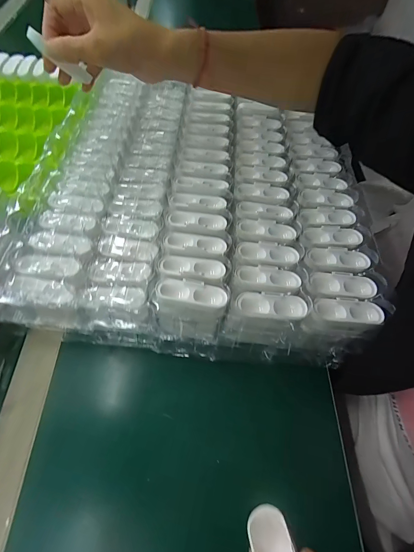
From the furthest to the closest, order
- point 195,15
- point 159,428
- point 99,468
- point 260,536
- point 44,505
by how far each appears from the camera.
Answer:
point 195,15, point 159,428, point 99,468, point 44,505, point 260,536

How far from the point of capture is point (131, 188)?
35.5cm

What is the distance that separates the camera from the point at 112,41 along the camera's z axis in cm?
28.6

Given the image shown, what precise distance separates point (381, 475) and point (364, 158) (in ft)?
1.204

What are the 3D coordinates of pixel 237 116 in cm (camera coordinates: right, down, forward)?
(4.5, -23.7, 43.5)

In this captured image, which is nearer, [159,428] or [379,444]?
[379,444]

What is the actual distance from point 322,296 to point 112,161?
12.57 inches

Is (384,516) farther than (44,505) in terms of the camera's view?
No

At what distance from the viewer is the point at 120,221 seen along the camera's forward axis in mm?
325

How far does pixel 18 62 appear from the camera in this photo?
553 millimetres

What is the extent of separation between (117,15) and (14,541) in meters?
0.663

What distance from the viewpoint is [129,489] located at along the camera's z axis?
480 mm

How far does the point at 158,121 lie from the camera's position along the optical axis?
44.7cm

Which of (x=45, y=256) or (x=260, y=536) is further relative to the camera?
(x=45, y=256)

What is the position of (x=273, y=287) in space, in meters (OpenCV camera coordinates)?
(0.065, 0.013, 0.272)

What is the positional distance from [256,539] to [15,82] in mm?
764

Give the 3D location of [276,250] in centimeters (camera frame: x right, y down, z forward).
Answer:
(7.4, -2.6, 30.1)

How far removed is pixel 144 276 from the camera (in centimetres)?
28.2

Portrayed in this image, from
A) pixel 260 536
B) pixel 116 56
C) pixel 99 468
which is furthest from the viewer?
pixel 99 468

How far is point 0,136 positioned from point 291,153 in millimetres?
467

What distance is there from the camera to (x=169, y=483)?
50.4cm

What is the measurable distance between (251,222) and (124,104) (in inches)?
12.48

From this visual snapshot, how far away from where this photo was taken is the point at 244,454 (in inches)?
21.50
